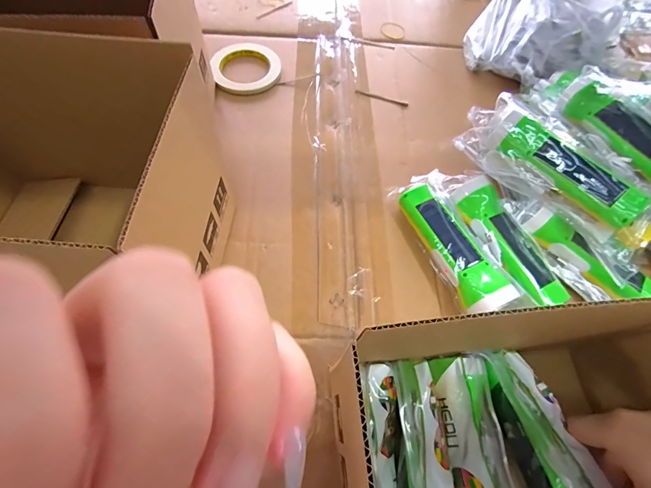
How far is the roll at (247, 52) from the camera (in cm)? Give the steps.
Edge pixels: (211, 68), (281, 68)
Actual size ≈ 11.3 cm
Size in the image = 281 − 211 = 70 px
Focal length ≈ 350 px
Depth = focal length × actual size / size in the image = 350 × 11.3 / 70 = 56.5 cm
